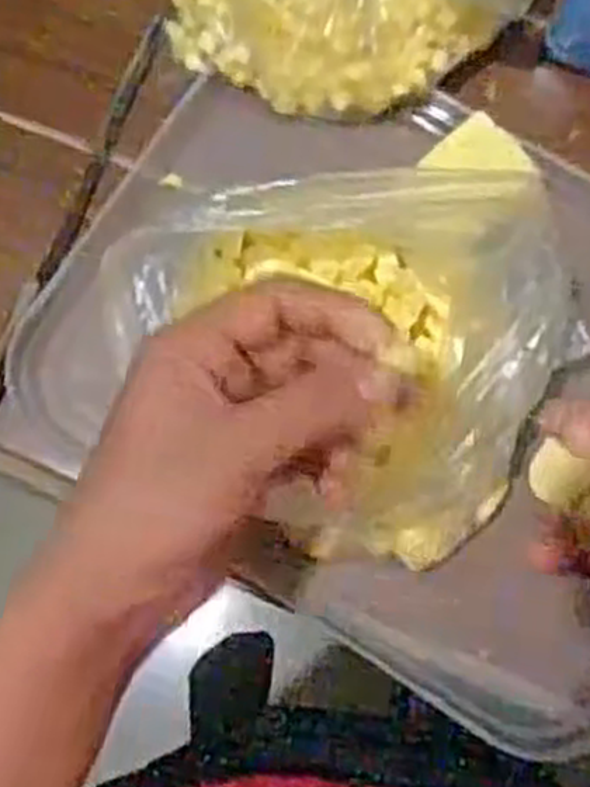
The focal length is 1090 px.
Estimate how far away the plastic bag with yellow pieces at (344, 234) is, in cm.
44.4
